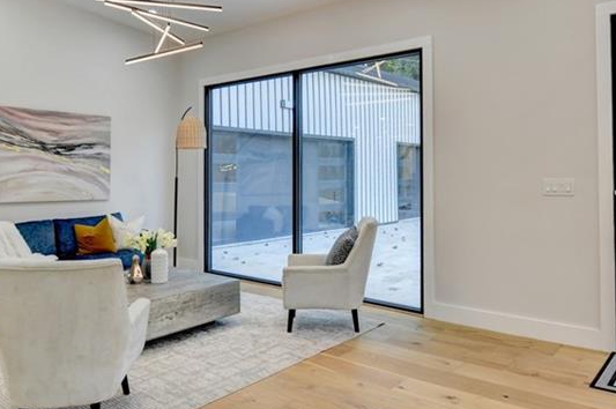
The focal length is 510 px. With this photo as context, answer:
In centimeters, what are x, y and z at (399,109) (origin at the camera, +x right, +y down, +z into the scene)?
(89, -98, 520)

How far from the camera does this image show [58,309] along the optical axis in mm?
2355

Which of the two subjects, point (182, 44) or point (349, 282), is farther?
point (182, 44)

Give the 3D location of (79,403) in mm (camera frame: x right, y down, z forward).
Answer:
(-1127, 964, 2496)

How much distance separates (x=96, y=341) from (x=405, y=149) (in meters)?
3.56

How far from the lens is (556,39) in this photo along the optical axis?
423cm

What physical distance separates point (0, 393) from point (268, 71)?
429 cm

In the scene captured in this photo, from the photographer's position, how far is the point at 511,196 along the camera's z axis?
4.53 metres

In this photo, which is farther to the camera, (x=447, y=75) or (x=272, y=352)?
(x=447, y=75)

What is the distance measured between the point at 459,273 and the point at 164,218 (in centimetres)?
394

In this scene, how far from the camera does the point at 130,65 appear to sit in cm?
632

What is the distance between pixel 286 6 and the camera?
18.3 ft

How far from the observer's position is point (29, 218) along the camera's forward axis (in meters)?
5.39

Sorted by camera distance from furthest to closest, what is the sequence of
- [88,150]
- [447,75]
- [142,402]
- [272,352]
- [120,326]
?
[88,150] > [447,75] > [272,352] > [142,402] > [120,326]

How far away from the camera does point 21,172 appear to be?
524 centimetres

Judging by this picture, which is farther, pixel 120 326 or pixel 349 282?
pixel 349 282

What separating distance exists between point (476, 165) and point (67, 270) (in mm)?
3562

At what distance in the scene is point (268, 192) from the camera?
6.42 m

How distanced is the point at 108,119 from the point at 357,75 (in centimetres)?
307

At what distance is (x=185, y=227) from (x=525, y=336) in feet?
14.1

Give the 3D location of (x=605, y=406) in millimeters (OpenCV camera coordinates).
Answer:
(1686, 1141, 3251)

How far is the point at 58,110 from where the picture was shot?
554 cm

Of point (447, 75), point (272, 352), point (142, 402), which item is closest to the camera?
point (142, 402)
